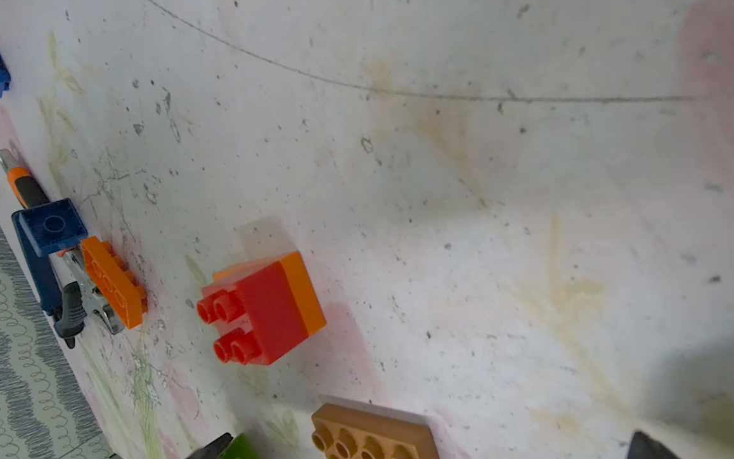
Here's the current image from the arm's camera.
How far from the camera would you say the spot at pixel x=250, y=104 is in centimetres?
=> Around 16.9cm.
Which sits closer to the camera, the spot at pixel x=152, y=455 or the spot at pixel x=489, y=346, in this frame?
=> The spot at pixel x=489, y=346 sits closer.
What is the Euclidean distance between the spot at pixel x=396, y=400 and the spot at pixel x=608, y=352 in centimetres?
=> Close to 9.0cm.
